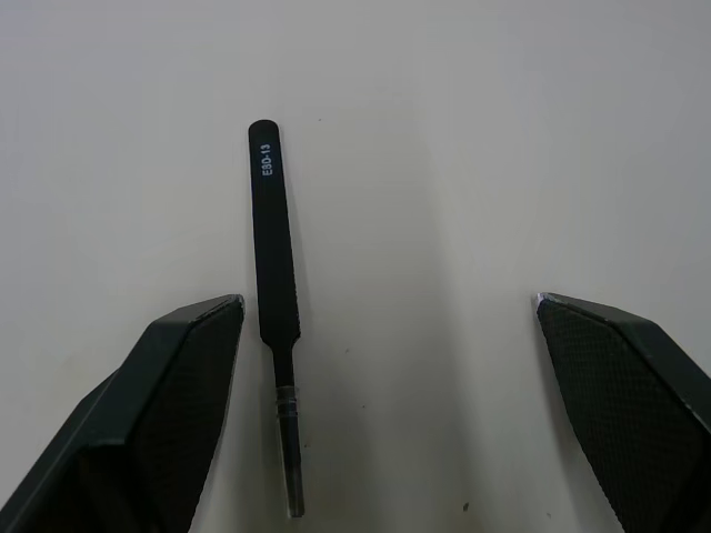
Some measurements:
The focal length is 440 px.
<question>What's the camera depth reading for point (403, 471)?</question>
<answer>Around 90 mm.</answer>
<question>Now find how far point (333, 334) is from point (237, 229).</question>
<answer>Around 38 mm.</answer>
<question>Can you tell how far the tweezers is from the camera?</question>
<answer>Around 102 mm.</answer>
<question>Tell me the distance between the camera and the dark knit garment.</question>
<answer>Not found.</answer>
